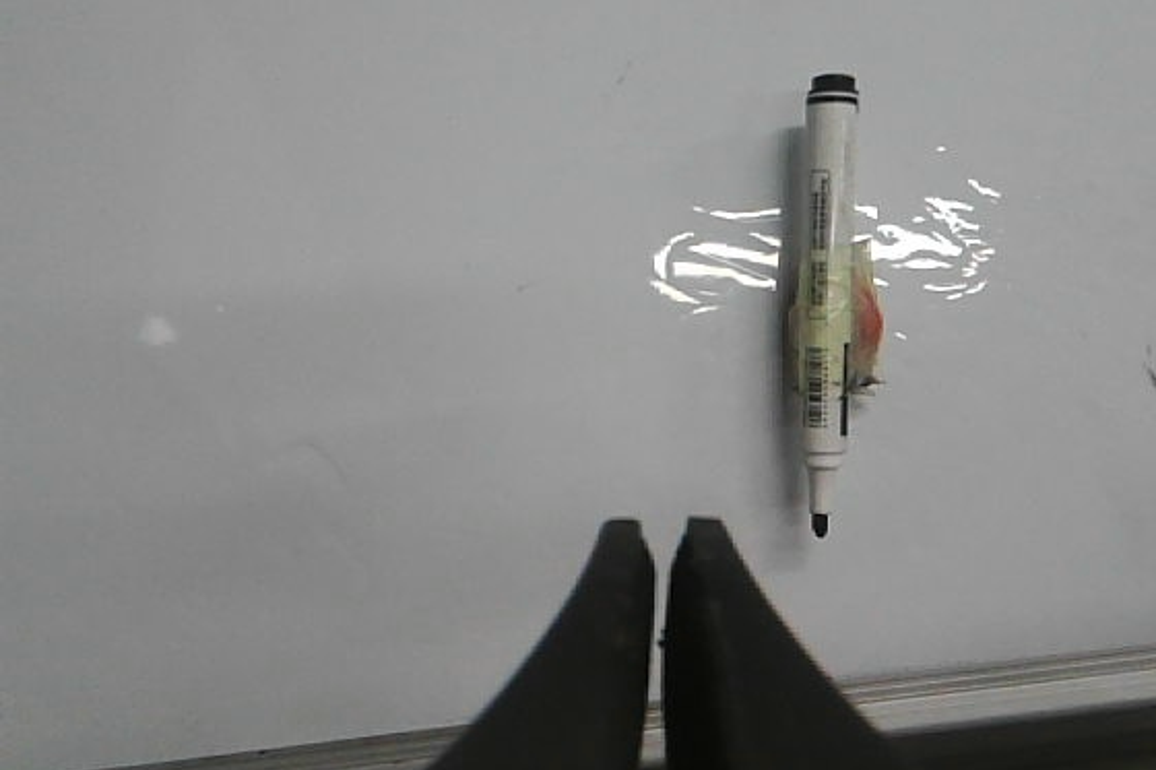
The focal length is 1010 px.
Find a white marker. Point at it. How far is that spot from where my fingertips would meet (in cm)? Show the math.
Where the fingertips would meet: pixel (658, 592), depth ≈ 11.6 cm
White marker: pixel (822, 304), depth ≈ 29.9 cm
Ahead = object depth − fingertip depth = 29.9 − 11.6 = 18.3 cm
Right of the fingertips ≈ 4.8 cm
Down from the fingertips ≈ -3.3 cm
Total distance = √(ahead² + right² + down²) = √(18.3² + 4.8² + (-3.3)²) = 19.2 cm
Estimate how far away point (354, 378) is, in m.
0.32
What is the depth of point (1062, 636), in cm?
33.4
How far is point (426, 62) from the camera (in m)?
0.31
